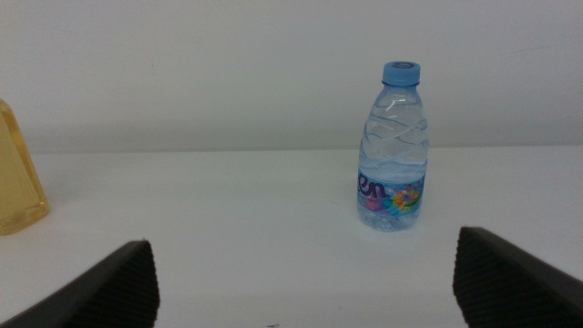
<question>Is it the case that the yellow bottle at [18, 173] lies farther from the camera than the point at [322, 288]?</question>
<answer>Yes.</answer>
<question>Need depth of the point at [327, 107] from the camera. [mm]</question>
<answer>The camera is separated from the point at [327, 107] by 637 mm.</answer>
<question>Depth estimate for the point at [41, 179], please. [mm]</question>
<answer>The distance from the camera to the point at [41, 179] is 544 mm.</answer>
<question>what depth is the point at [445, 285] at
[mm]</question>
<answer>In camera coordinates, the point at [445, 285] has a depth of 358 mm.</answer>
<question>Need depth of the point at [193, 263] from the camera. [mm]</question>
<answer>Relative to the camera, the point at [193, 263] sits at a depth of 392 mm.</answer>
